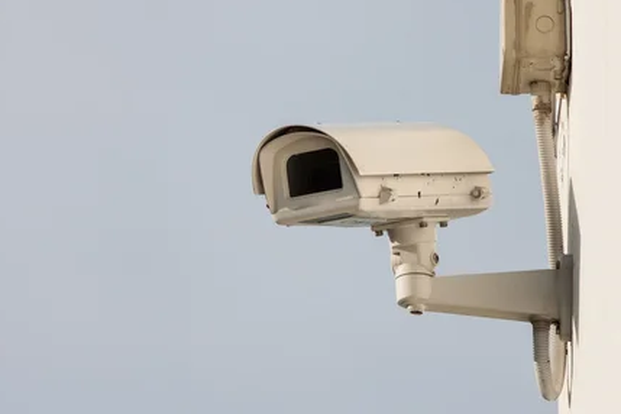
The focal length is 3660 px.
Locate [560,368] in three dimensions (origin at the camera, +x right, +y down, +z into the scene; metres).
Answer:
(0.81, 0.52, 11.89)

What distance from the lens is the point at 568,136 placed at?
1242 centimetres

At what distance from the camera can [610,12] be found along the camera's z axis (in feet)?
27.0

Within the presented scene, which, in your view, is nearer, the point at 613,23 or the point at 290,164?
the point at 613,23

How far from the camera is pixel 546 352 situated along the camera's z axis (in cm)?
1151

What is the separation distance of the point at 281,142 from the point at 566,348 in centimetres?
151

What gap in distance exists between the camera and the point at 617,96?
784cm

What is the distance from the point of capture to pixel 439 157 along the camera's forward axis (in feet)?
34.8

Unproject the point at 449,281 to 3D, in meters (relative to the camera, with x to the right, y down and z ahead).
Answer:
(0.44, 0.23, 11.46)

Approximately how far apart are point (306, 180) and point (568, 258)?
38.9 inches

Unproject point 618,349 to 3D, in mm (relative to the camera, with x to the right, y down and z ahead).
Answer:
(653, 302, 7745)

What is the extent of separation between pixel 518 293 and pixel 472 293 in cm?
21

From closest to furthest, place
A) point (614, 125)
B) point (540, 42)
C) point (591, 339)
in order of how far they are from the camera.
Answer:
point (614, 125) < point (591, 339) < point (540, 42)

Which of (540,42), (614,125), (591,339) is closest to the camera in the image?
(614,125)

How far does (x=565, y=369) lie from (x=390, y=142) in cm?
176

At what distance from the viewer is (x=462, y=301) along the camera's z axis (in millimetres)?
11401

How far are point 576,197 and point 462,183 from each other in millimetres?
685

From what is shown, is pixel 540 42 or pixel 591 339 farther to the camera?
pixel 540 42

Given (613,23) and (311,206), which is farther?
(311,206)

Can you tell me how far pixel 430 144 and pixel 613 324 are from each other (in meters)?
2.72

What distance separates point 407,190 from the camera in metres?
10.6

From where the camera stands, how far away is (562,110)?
13204 millimetres

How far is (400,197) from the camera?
416 inches
